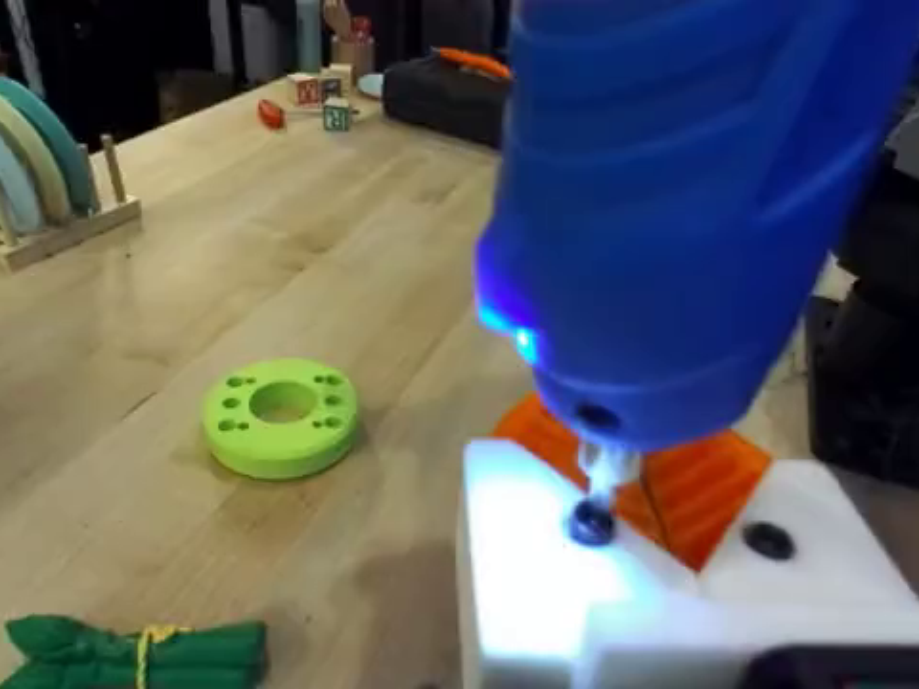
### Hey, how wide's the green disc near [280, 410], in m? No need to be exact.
0.08 m

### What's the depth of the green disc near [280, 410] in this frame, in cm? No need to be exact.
42 cm

